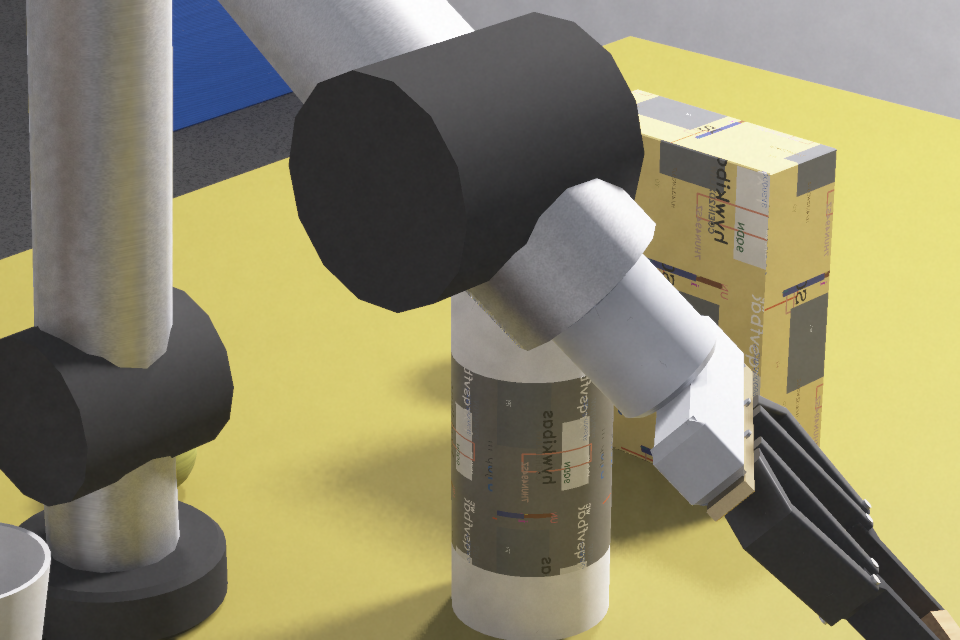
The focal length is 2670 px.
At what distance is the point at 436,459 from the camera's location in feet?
5.446

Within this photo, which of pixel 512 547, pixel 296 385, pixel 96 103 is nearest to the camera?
pixel 96 103

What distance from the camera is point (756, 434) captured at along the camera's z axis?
1.091 meters

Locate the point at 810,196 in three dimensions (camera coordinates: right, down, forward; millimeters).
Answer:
(192, -72, 1552)

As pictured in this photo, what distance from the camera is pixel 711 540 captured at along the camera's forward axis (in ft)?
5.126

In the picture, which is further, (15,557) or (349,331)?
(349,331)

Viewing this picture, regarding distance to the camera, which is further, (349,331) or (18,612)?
(349,331)

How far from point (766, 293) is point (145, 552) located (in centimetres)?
38.7

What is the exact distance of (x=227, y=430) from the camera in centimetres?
169.8

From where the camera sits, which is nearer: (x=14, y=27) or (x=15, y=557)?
(x=15, y=557)

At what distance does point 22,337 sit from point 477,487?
254 millimetres

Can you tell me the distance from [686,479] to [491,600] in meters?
0.447

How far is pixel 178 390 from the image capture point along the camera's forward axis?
1.427 metres

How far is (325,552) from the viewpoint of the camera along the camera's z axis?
154.8 centimetres

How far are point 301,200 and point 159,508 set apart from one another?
45.0cm

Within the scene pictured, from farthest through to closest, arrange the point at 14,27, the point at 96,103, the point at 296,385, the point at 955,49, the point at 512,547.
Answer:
the point at 14,27
the point at 955,49
the point at 296,385
the point at 512,547
the point at 96,103

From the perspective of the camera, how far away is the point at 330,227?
103.7 centimetres

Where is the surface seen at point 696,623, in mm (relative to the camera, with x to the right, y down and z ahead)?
(119, 167, 1473)

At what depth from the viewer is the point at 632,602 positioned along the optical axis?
149.5 centimetres

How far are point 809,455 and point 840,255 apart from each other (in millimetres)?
867

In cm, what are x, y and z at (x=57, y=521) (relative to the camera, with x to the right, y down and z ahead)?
(-23.0, 11.0, 145.4)

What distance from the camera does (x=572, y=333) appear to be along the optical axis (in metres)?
1.045

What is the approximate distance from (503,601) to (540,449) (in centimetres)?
9.5
